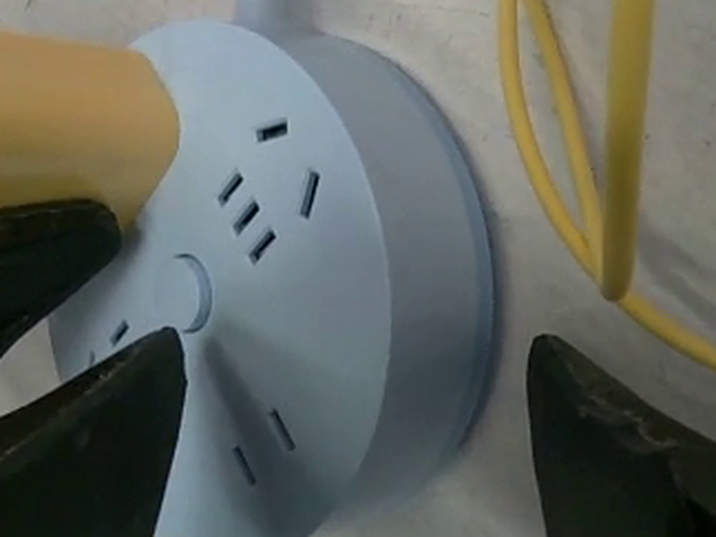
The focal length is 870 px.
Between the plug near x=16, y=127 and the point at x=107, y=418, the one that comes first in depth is the point at x=107, y=418.
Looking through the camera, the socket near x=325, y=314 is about 13.8 cm away.
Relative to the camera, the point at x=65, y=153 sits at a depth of 14.4 cm.
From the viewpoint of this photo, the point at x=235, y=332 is 15.2 cm away.
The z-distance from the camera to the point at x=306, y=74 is 13.8 cm.
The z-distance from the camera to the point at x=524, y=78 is 14.4 cm.
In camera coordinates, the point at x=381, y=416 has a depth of 13.3 cm.
